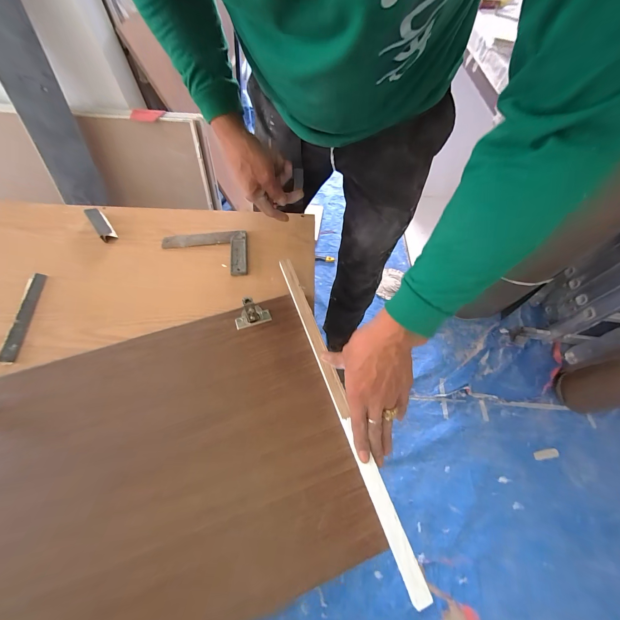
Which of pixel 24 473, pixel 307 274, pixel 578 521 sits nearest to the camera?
pixel 24 473

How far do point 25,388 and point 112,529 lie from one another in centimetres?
25.7

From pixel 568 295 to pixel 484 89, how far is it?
0.838 m

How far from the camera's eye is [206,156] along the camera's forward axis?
1026 mm

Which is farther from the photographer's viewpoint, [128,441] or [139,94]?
[139,94]

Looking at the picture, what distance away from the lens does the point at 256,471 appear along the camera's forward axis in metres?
0.368

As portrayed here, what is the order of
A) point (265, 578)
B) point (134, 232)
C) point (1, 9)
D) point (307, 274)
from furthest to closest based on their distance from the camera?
point (1, 9) → point (134, 232) → point (307, 274) → point (265, 578)

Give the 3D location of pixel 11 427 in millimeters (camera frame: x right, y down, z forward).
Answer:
(-418, 165, 376)

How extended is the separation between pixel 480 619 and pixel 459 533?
187 mm

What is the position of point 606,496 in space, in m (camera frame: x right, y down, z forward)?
(1.043, 0.655, 0.941)

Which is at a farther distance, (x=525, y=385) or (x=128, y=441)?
(x=525, y=385)

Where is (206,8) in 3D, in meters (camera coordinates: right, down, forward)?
(-0.144, -0.418, 0.372)

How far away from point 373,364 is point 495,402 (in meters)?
1.050

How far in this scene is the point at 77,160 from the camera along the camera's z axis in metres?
1.019

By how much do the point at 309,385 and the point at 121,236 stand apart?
1.794 ft

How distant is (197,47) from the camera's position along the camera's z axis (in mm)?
380

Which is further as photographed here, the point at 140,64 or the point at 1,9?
the point at 140,64

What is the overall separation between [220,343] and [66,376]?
0.238 m

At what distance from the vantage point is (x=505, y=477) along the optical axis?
3.131 feet

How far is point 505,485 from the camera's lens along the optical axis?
3.091ft

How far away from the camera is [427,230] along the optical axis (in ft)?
4.439

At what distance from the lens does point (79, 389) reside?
411 mm

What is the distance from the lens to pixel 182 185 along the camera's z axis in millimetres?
1097
